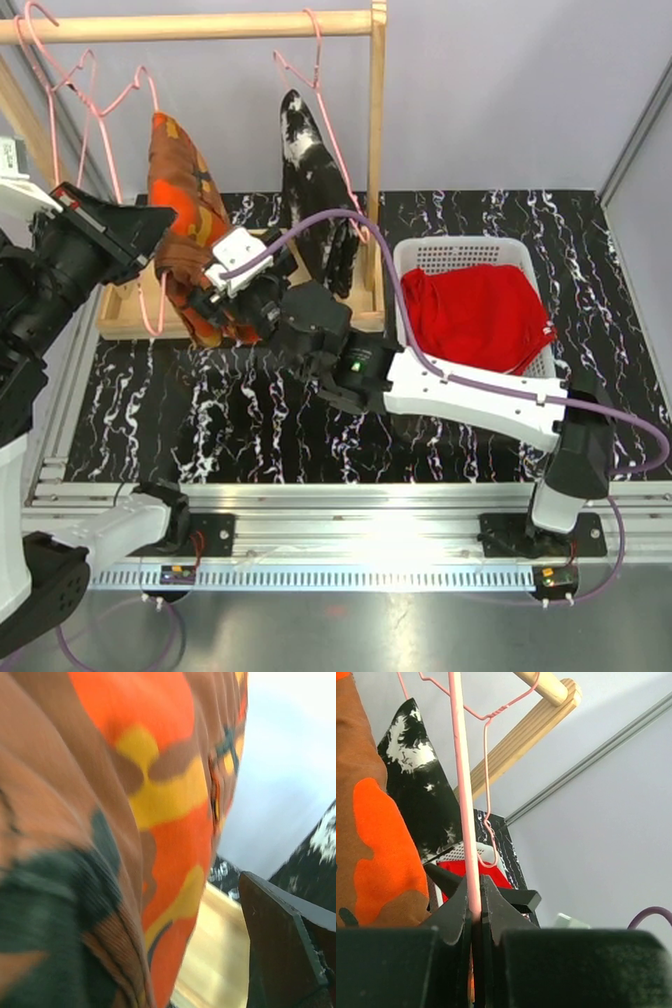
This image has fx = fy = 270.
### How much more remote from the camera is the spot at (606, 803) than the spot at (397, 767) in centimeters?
by 49.1 centimetres

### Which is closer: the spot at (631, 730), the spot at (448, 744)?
The nearer one is the spot at (448, 744).

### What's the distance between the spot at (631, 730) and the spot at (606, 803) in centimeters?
Roughly 25.2 centimetres.

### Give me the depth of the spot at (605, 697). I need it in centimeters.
I'd estimate 80.0 centimetres.

